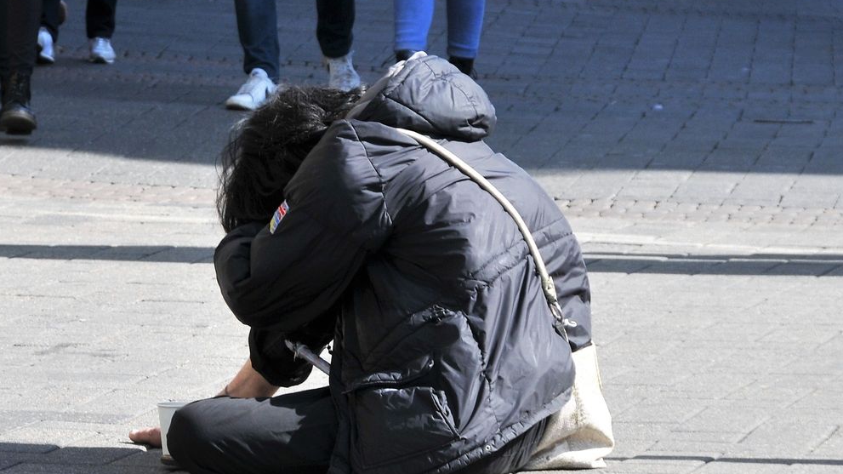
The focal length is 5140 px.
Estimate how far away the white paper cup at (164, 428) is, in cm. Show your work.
Edge pixels: (178, 400), (161, 460)
Actual size ≈ 12.9 cm
Apparent size = √((178 - 161)² + (460 - 400)²) = 62 px
Distance from the camera = focal length × actual size / apparent size = 5140 × 12.9 / 62 = 1069.5 cm
